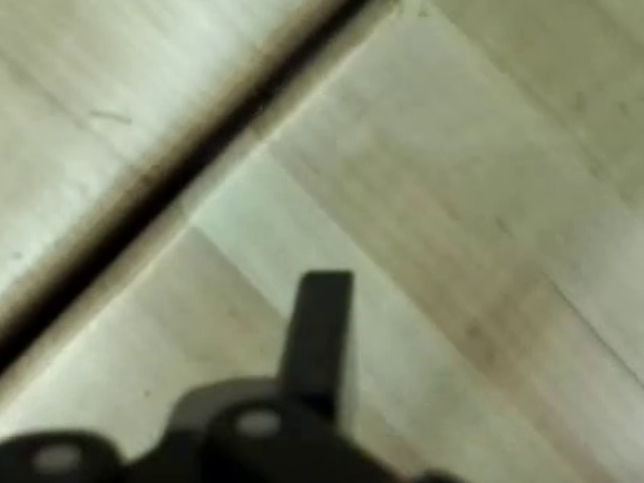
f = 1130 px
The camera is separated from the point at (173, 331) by 28.9 centimetres.
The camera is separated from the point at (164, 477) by 11.7 centimetres.
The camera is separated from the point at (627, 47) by 23.4 centimetres.
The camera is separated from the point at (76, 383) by 30.2 centimetres.
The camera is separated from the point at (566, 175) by 24.6 centimetres.
